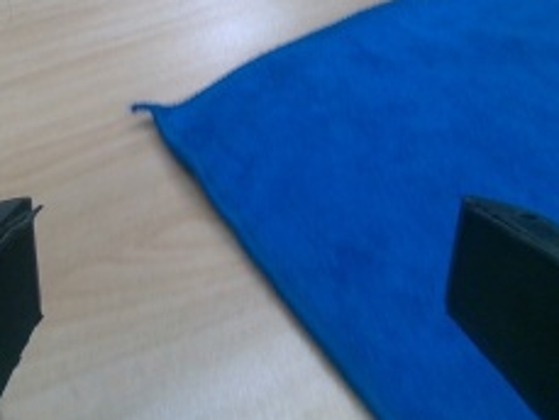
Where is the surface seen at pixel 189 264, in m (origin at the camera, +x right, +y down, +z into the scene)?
(-0.031, 0.018, 0.176)

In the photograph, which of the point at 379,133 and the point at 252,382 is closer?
the point at 252,382

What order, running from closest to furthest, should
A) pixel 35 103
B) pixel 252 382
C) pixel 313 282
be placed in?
pixel 252 382
pixel 313 282
pixel 35 103

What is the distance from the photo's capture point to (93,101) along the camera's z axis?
0.697 ft

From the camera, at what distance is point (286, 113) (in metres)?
0.223

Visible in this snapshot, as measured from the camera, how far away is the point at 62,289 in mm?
162

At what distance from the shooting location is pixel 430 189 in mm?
212

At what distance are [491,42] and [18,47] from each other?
22.6 centimetres

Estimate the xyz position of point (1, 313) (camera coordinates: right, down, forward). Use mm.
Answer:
(-43, 16, 76)

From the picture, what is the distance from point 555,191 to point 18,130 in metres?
0.209

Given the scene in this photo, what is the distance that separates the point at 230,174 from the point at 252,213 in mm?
19

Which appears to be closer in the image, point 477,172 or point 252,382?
point 252,382

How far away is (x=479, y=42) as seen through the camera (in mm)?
274

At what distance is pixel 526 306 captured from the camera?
0.087 metres

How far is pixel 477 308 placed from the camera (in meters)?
0.099

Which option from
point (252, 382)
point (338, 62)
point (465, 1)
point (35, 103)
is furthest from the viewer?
point (465, 1)

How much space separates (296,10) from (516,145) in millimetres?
121

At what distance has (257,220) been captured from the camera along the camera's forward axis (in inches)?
7.46

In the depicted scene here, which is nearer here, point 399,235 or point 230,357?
point 230,357

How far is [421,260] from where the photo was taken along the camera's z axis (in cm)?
19.2

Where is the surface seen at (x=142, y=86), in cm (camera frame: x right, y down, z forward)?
(-5.9, -5.4, 22.3)

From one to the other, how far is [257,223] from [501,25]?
0.598ft

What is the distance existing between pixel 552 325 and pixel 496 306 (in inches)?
0.47
